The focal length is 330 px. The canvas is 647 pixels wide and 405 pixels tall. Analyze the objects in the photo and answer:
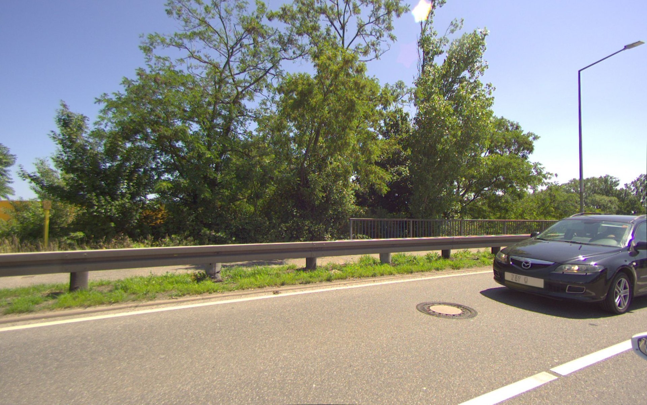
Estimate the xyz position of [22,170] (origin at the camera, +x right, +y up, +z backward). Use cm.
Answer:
(-732, 80, -801)

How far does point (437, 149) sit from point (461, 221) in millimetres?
2992

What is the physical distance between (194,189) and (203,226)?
1.14m

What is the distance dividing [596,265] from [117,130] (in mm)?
10686

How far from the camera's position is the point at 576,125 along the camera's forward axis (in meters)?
17.0

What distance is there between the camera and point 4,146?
13.5 m

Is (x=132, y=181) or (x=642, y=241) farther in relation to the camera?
(x=132, y=181)

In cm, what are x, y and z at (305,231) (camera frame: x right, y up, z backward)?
(-71, -85, -1131)

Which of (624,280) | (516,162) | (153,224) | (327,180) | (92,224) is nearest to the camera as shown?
(624,280)

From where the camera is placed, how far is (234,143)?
10.4m

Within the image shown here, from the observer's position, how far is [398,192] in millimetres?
17092

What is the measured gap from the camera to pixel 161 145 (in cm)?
1067

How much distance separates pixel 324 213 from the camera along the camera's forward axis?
11820mm

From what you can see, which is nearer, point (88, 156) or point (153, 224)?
point (88, 156)

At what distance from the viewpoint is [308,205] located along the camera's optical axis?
11754 millimetres

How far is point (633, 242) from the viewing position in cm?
538

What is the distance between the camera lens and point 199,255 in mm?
5680

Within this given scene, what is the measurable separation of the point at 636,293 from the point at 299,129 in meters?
7.89

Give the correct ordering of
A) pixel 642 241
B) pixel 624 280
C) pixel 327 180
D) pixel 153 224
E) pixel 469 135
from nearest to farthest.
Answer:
1. pixel 624 280
2. pixel 642 241
3. pixel 153 224
4. pixel 327 180
5. pixel 469 135

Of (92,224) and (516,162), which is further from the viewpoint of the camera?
(516,162)

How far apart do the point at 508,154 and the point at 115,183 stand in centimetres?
1773

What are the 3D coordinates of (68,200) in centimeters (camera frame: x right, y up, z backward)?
(-660, 11, -850)

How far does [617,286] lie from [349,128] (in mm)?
6470
